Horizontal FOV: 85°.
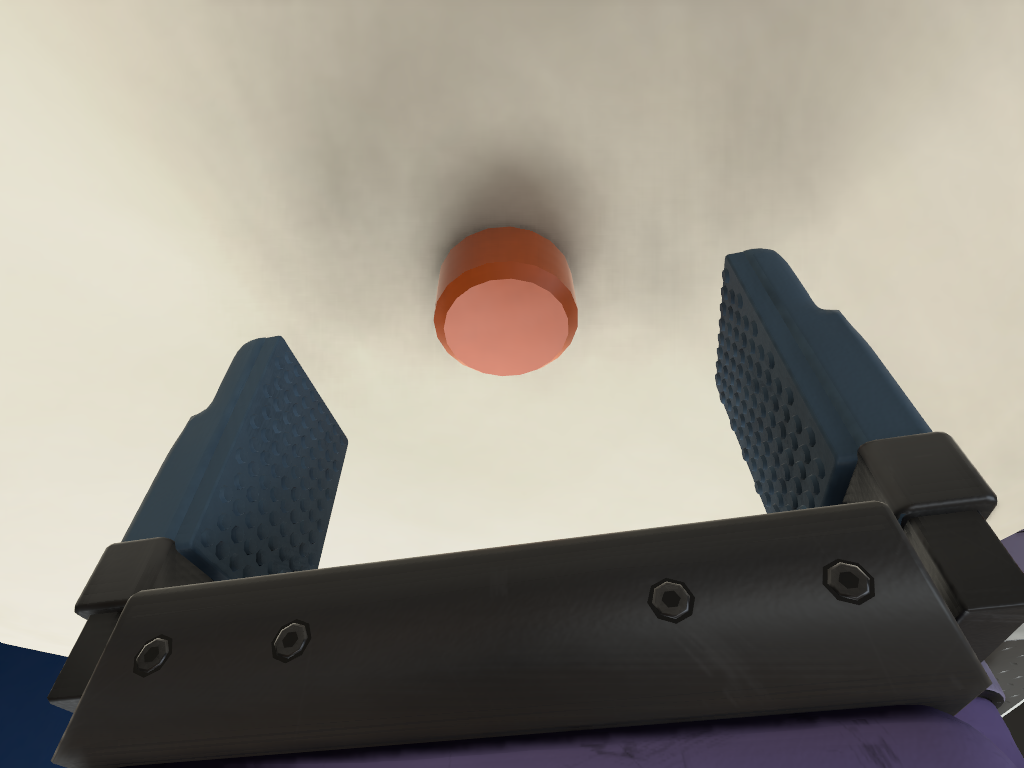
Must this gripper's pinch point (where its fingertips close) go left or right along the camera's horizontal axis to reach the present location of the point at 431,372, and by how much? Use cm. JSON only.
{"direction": "left", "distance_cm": 2.5}

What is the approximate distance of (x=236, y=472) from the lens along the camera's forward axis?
0.10 meters

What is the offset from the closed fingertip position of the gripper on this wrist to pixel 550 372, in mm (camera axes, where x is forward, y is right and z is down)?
(47, 13, 2)

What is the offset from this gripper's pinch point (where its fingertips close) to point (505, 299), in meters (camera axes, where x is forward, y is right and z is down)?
(0.000, -0.001, -0.014)

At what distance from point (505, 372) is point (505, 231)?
3.6 centimetres

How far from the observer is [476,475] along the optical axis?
8.47 inches

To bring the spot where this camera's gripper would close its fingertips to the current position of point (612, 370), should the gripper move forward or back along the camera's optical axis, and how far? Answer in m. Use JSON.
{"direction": "forward", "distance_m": 0.047}

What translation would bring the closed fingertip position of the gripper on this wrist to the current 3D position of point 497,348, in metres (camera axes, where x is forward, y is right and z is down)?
(0.011, -0.003, -0.003)

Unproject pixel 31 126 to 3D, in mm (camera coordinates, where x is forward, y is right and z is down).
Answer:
(122, -104, -56)

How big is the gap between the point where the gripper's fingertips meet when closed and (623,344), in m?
0.05

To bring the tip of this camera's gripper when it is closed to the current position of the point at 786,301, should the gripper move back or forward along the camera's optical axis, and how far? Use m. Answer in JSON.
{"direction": "back", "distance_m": 0.034}

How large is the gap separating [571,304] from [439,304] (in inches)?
1.25

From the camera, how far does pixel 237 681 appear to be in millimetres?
63

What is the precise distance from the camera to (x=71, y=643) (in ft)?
1.11

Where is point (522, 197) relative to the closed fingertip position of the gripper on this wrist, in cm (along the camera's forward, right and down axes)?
(0.5, 0.3, -4.0)

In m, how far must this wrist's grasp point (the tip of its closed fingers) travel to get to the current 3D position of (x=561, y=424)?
0.07

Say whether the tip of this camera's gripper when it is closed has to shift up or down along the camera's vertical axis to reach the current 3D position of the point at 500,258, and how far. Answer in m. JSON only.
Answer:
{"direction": "up", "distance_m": 0.023}

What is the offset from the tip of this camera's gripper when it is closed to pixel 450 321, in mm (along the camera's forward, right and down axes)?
(4, -14, -10)

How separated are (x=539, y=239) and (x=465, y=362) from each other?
0.04m

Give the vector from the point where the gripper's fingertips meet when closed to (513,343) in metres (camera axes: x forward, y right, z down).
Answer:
(0.009, 0.001, -0.005)
